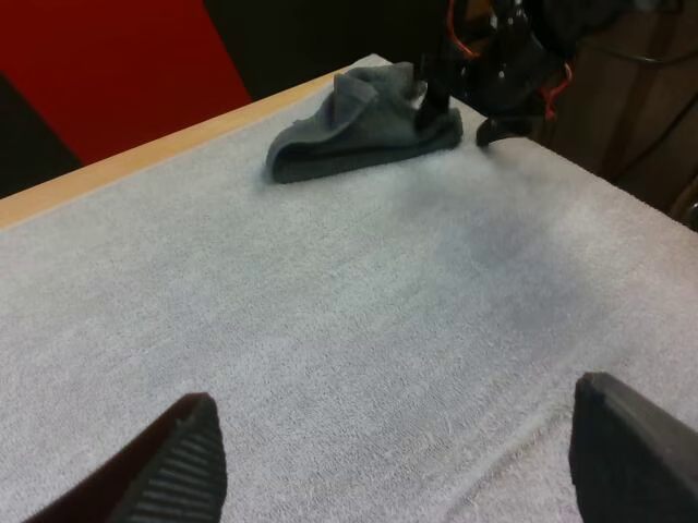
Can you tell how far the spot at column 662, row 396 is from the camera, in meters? approximately 0.484 m
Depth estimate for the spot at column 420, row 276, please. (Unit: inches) approximately 21.7 in
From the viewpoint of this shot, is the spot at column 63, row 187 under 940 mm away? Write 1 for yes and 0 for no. 1
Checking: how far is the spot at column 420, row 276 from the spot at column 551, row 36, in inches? approximately 8.1 in
